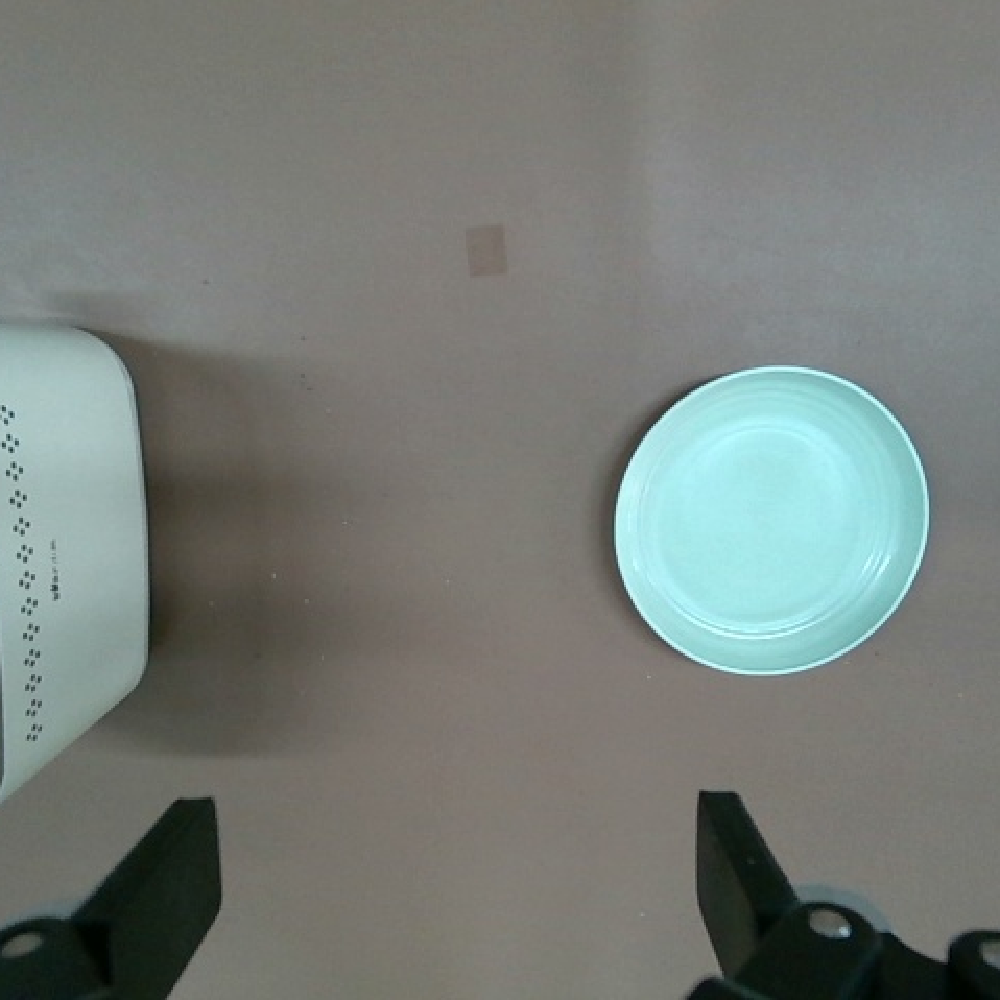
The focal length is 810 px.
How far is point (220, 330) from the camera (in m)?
0.507
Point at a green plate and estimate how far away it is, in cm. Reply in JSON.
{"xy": [773, 497], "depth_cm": 52.0}
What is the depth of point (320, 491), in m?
0.526
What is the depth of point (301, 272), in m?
0.501
